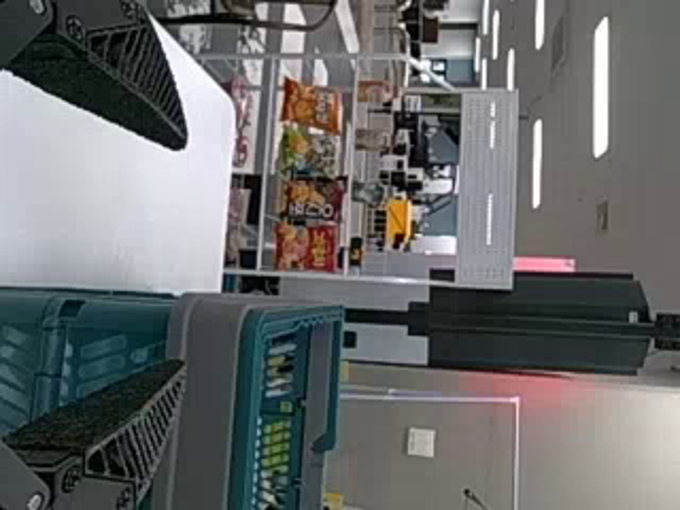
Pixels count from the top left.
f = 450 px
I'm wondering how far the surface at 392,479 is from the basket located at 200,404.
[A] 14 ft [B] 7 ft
[B] 7 ft
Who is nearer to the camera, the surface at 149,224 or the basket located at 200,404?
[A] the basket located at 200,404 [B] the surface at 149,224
[A] the basket located at 200,404
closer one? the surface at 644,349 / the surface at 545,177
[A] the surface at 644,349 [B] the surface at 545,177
[A] the surface at 644,349
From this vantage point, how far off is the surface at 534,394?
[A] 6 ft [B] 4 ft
[A] 6 ft
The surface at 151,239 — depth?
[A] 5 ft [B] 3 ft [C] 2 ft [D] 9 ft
[C] 2 ft
